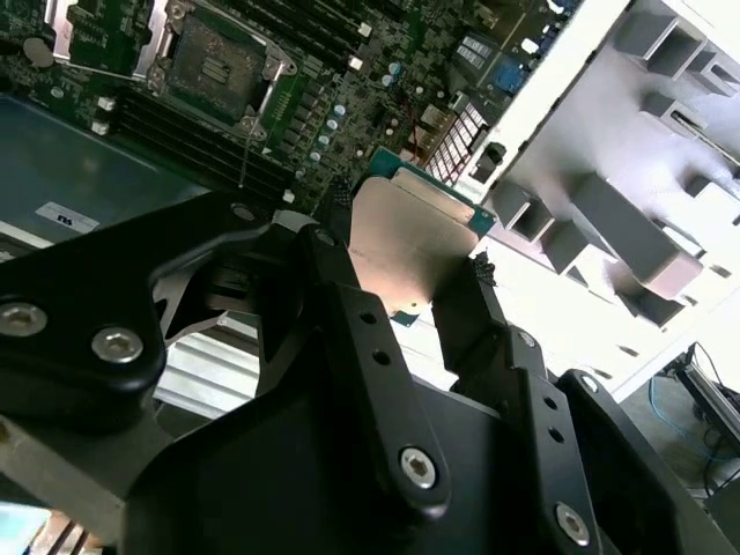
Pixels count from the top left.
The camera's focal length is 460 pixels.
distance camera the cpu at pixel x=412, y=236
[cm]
About 14.6 centimetres
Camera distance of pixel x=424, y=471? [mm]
About 63 millimetres
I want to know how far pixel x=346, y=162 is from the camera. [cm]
About 36.9 centimetres
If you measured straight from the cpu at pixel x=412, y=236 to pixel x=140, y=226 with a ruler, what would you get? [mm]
About 83 millimetres
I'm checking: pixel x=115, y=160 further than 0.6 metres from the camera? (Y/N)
N
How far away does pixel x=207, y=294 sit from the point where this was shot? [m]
About 0.101 metres
